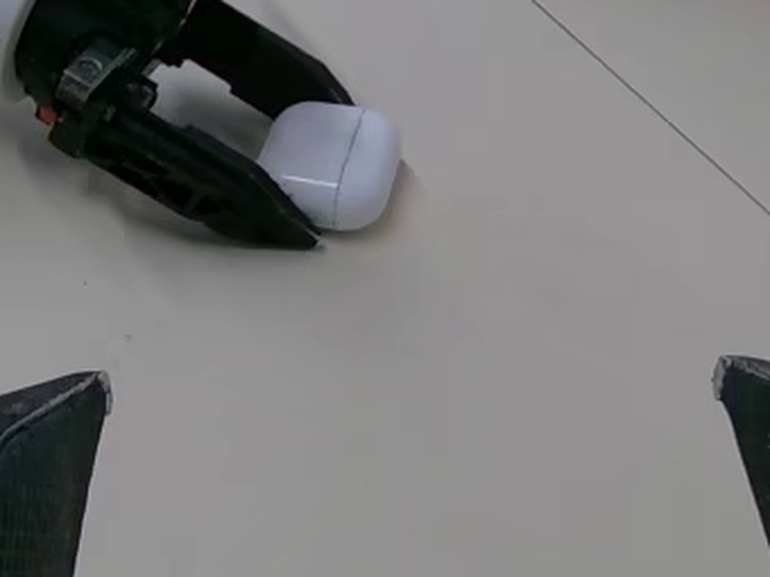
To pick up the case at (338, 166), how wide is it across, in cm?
Approximately 4.8 cm.
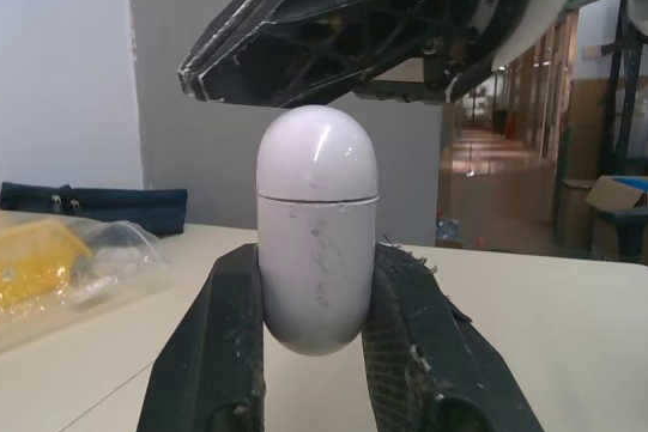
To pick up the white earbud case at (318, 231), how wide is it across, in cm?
Approximately 2.0 cm.
